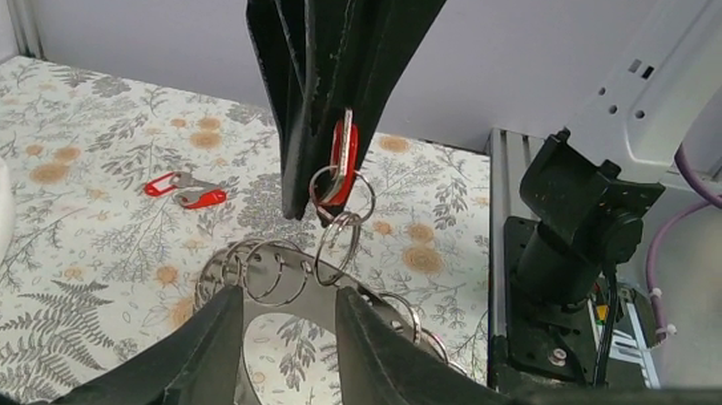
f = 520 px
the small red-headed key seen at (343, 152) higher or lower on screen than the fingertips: higher
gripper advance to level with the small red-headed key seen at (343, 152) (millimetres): 24
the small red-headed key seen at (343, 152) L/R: right
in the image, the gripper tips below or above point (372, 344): above
